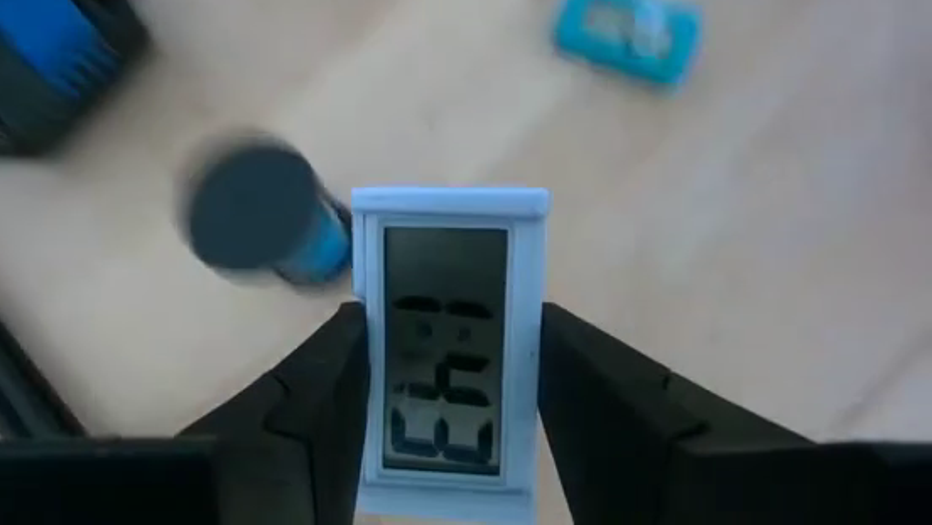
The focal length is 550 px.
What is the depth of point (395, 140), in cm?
26.9
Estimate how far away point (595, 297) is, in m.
0.25
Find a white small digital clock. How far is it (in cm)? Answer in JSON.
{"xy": [449, 240], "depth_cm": 9.9}
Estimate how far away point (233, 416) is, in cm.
6.3
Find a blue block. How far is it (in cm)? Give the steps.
Position in the image: (625, 27)
Edge pixels: (564, 6), (695, 52)
Apparent size = sqrt((695 - 564)**2 + (52 - 6)**2) = 139 px
Physical size ~ 6.4 cm
Depth = focal length * physical size / apparent size = 550 * 6.4 / 139 = 25.3 cm
